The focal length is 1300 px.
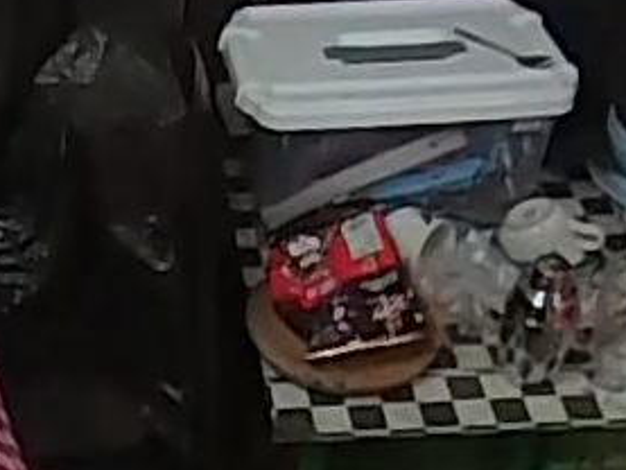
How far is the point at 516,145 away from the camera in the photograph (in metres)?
1.551

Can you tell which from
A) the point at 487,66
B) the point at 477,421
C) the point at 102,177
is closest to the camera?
the point at 102,177

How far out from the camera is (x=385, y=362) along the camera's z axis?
1348mm

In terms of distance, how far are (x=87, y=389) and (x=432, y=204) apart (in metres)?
0.493

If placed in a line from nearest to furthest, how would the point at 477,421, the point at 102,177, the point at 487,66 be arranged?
the point at 102,177
the point at 477,421
the point at 487,66

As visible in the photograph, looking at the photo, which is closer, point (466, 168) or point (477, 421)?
point (477, 421)

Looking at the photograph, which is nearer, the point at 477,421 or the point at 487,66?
the point at 477,421

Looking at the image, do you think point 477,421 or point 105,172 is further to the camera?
point 477,421

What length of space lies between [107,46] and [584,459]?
2.448 feet

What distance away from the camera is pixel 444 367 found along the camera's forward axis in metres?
1.408

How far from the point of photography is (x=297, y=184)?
4.866ft

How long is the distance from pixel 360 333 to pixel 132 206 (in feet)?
0.985

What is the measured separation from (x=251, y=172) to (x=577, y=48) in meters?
0.439

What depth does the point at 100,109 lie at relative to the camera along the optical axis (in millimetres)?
1103

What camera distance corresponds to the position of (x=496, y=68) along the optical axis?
1497mm

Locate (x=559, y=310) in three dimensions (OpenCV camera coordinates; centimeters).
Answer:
(24.0, 7.6, 133.6)

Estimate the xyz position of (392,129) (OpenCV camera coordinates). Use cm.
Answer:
(8.3, -11.3, 143.4)

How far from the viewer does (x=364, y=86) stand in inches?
57.32

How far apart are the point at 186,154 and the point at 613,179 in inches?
28.32

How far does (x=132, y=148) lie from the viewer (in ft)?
3.686

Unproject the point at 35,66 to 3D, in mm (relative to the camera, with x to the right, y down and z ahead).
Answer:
(-240, -147, 1111)

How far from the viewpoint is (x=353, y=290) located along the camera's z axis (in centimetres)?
135.0

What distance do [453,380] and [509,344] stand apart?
2.73 inches
